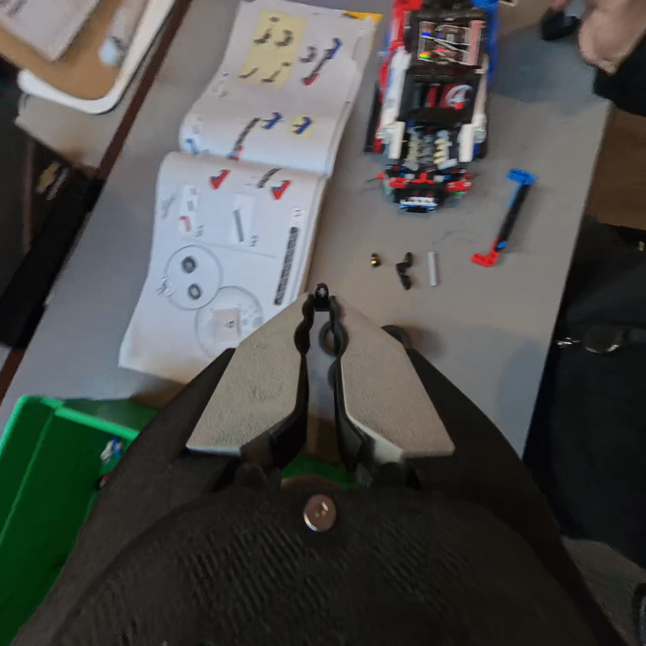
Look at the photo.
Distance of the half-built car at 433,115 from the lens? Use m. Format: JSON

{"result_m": 0.282}

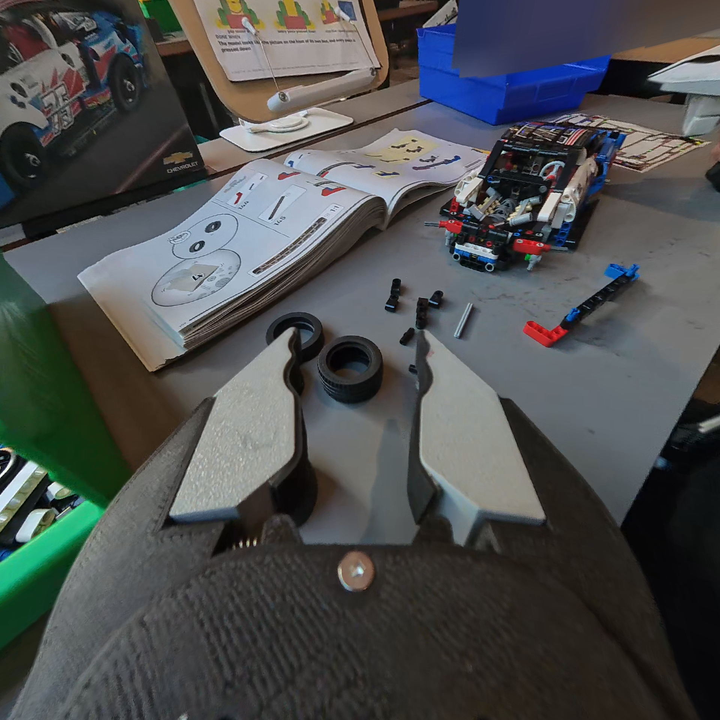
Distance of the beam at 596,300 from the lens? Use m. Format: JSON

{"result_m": 0.227}

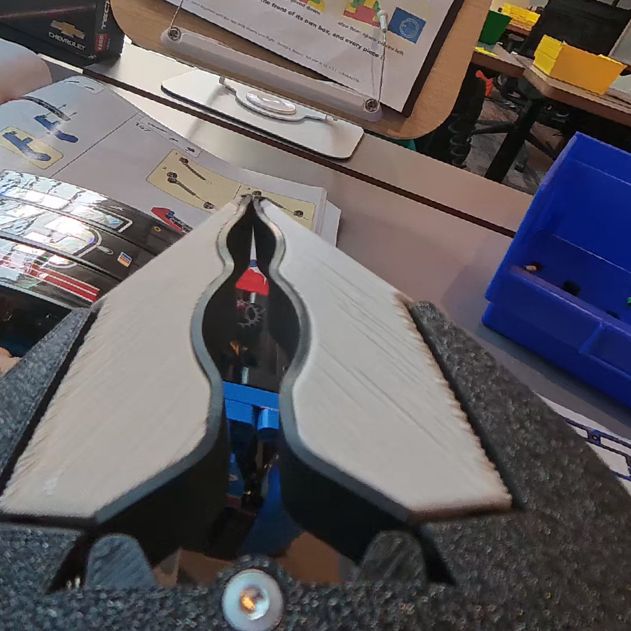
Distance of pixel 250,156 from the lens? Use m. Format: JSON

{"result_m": 0.486}

